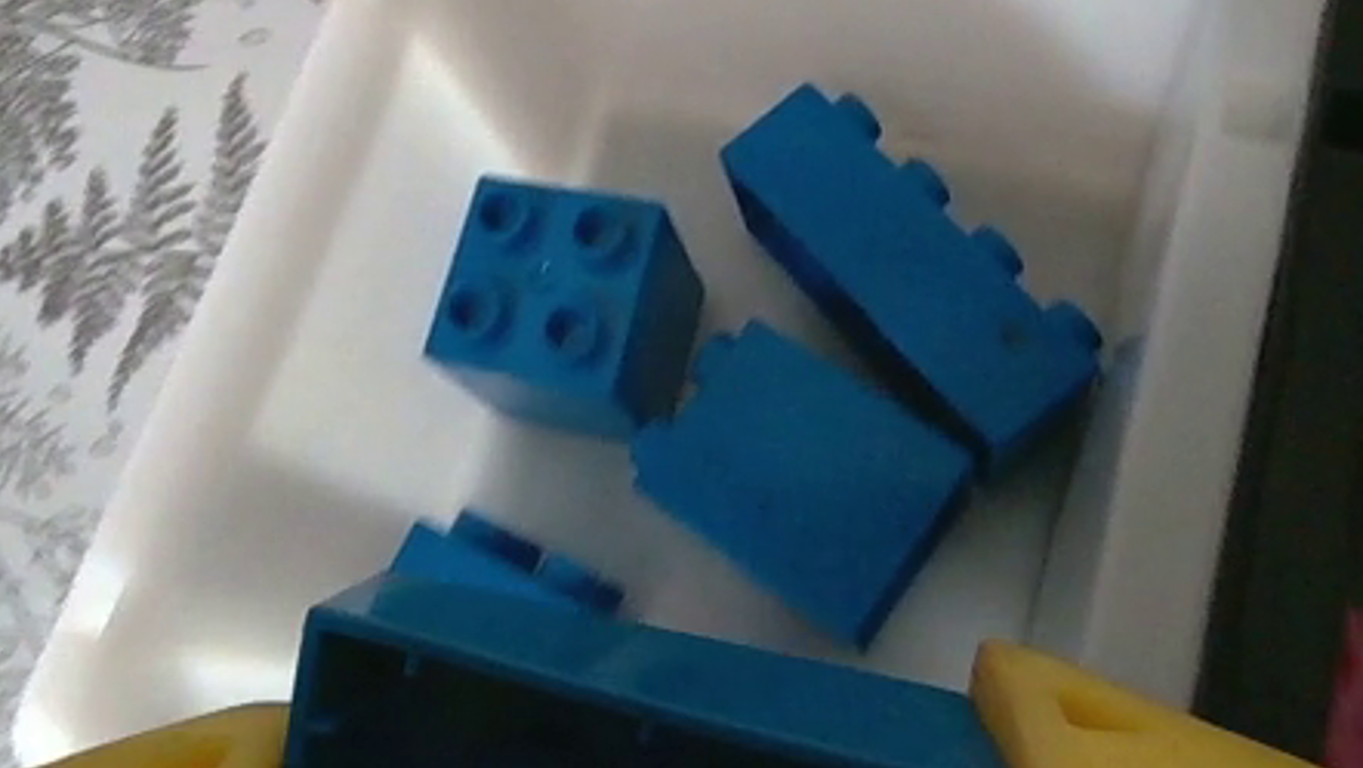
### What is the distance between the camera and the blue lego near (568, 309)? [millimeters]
181 millimeters.

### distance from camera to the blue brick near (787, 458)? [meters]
0.173 meters.

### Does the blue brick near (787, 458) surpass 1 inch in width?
Yes.

